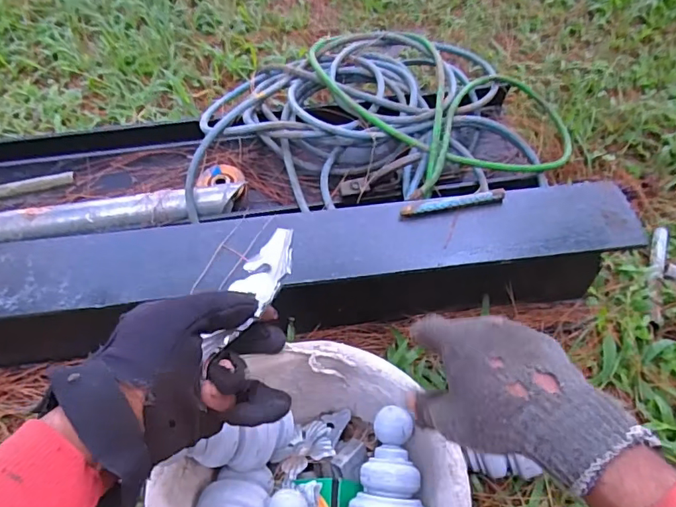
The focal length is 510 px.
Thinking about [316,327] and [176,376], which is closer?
[176,376]

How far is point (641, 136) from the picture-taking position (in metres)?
0.950

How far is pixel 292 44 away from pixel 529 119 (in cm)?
55.4

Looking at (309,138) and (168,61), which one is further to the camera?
(168,61)

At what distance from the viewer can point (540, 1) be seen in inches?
48.20

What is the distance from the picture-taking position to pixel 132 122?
0.983m

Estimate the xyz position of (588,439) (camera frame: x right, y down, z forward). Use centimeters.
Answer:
(14.2, 10.5, 28.7)

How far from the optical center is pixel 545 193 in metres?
0.598

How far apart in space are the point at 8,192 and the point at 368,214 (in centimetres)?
51.7

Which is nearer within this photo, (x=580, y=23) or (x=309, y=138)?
(x=309, y=138)

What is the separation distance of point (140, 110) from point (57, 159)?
0.202 metres

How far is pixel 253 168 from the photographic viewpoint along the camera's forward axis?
833 millimetres

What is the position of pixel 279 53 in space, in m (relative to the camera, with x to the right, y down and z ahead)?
(-0.127, -0.437, 1.105)

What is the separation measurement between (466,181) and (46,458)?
687 mm

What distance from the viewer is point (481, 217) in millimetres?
584

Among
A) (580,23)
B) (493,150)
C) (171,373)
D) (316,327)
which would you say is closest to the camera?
(171,373)

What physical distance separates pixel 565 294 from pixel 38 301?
2.164ft

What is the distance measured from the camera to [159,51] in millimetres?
1076

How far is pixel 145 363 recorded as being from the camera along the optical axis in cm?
30.1

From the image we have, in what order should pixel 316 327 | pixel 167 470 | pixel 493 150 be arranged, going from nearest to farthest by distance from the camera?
pixel 167 470 → pixel 316 327 → pixel 493 150

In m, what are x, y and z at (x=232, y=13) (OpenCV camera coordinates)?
(-0.249, -0.568, 1.198)

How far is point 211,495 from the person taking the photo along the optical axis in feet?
1.581

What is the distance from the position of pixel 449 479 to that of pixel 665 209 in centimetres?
66.0
